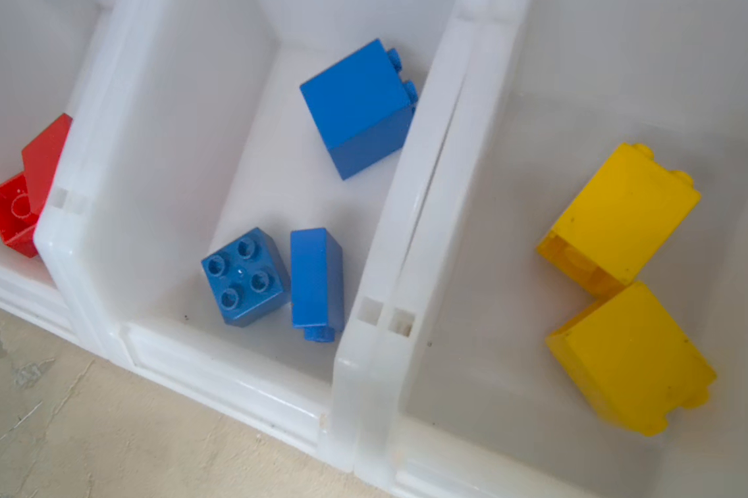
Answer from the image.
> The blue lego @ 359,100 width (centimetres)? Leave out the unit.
4
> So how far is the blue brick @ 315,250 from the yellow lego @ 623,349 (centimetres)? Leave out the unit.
12
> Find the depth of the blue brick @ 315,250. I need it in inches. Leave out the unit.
7
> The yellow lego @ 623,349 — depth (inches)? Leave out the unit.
6
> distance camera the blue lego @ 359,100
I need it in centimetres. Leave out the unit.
19
